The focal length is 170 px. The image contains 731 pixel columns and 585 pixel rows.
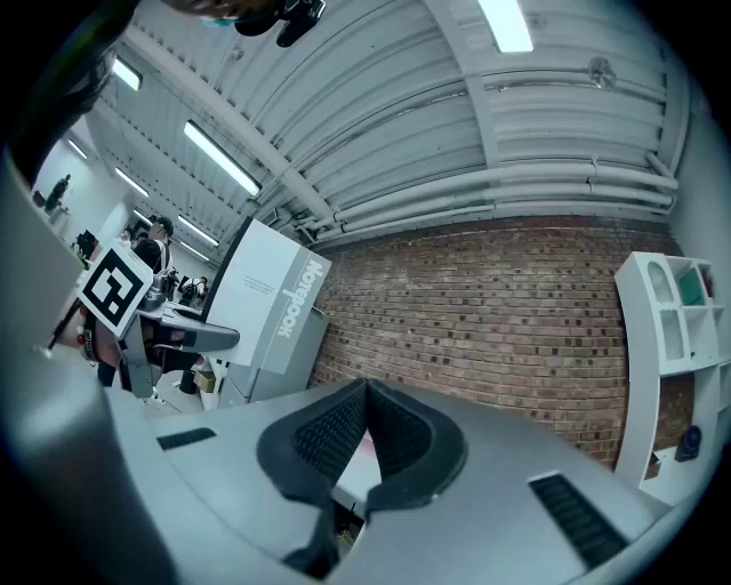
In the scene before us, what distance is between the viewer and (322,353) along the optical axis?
1.564 metres

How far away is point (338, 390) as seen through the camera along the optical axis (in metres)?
0.089

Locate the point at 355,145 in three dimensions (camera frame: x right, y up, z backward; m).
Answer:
(-0.105, 1.435, -1.381)

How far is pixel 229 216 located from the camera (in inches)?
115.66

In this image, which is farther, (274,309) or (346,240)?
(346,240)

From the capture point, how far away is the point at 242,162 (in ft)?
5.702

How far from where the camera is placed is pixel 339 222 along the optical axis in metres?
1.924

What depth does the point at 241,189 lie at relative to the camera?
222.4 centimetres

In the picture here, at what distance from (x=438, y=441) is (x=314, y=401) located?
5.7cm

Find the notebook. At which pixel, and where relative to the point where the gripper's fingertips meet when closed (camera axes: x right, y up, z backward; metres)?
[271, 305], offset (-0.123, 0.035, -0.111)

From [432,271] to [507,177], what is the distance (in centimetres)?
92.2

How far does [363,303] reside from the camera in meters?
1.583

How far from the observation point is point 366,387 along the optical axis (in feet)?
0.323

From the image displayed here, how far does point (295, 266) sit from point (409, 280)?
1.290 m

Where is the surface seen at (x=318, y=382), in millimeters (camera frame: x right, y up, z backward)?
(-440, -817, -1431)

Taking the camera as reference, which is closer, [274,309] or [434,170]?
[274,309]

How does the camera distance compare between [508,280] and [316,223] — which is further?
[316,223]

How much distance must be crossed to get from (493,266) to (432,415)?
1.377 meters
